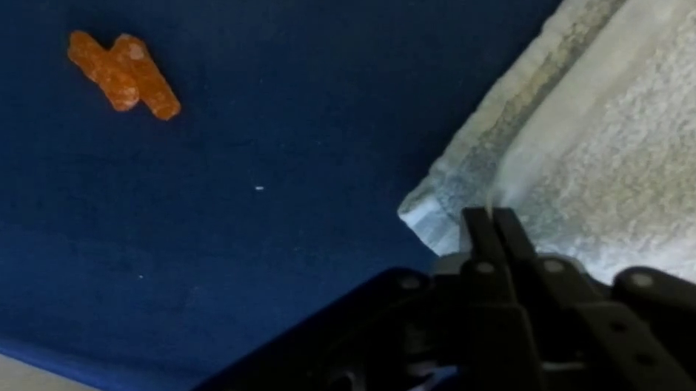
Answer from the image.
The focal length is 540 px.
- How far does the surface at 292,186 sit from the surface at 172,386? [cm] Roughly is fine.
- It comes to 10 centimetres.
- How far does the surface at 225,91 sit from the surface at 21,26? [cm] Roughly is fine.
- It comes to 7 centimetres.
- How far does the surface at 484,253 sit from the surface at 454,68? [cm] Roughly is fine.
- It comes to 7 centimetres.
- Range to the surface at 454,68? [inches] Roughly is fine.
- The camera is 7 inches from the surface at 454,68.
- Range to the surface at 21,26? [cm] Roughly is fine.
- Approximately 19 centimetres.
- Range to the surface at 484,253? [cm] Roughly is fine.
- It's roughly 13 centimetres from the lens.
